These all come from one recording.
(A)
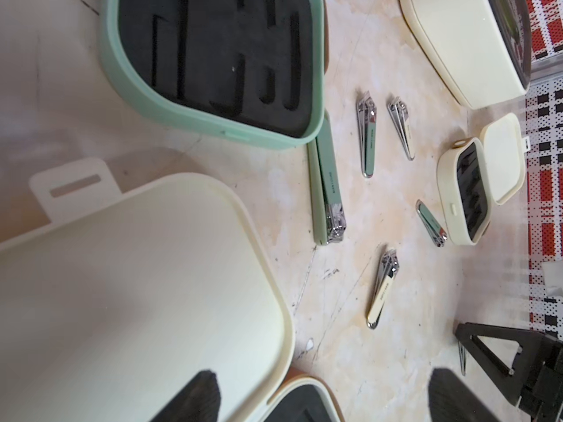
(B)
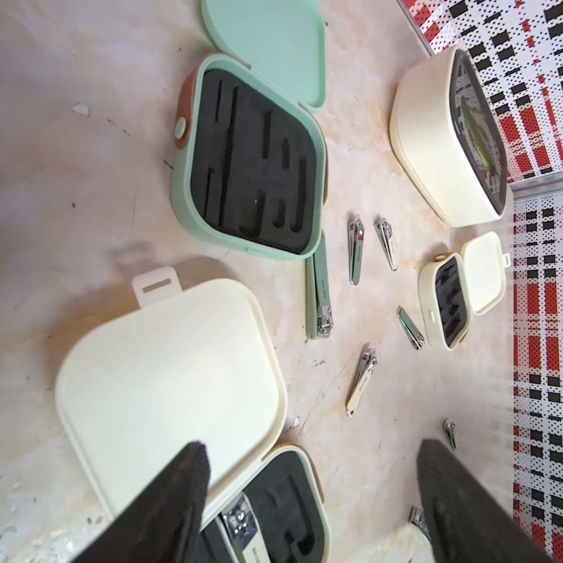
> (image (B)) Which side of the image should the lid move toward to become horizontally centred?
Right
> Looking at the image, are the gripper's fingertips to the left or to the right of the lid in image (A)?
Left
